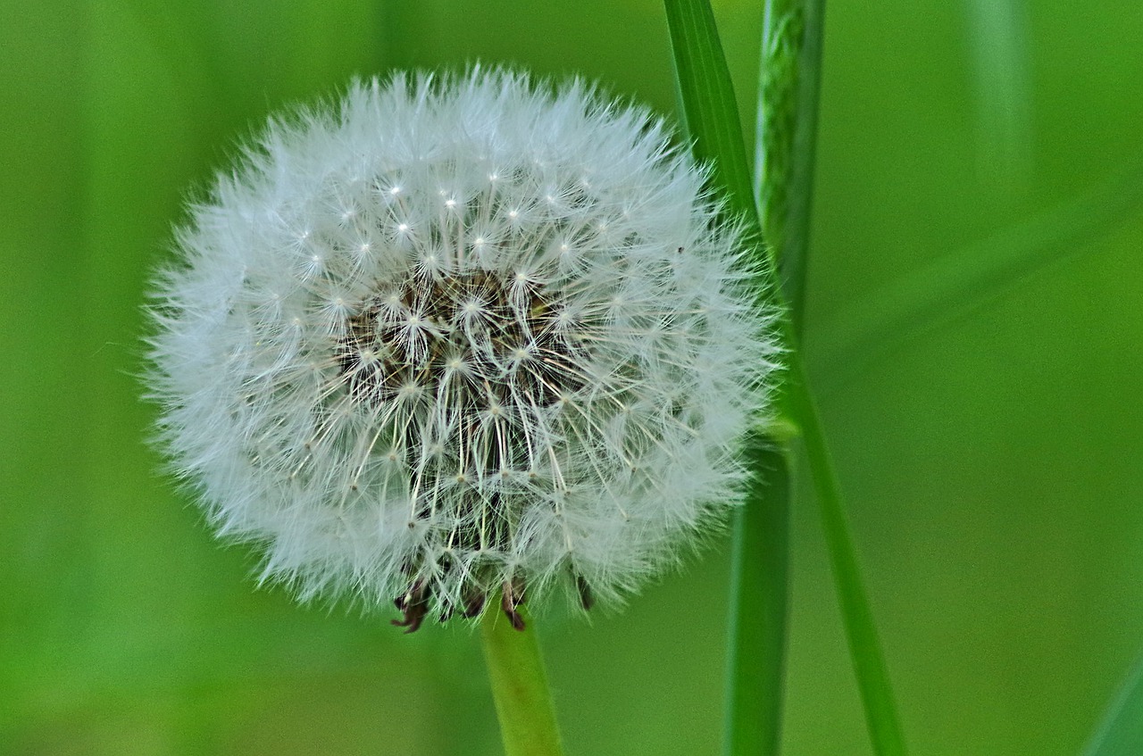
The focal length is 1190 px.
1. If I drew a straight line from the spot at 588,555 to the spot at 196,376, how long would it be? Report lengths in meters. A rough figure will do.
Best guess: 0.03 m.
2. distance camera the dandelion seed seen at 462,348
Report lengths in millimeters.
Depth: 83 mm.
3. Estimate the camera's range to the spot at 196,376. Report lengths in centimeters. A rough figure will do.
Roughly 9 cm from the viewpoint.
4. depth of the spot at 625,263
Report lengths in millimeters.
That's 87 mm.
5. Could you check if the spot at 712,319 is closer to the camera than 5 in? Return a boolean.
True
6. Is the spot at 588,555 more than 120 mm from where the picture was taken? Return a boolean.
False
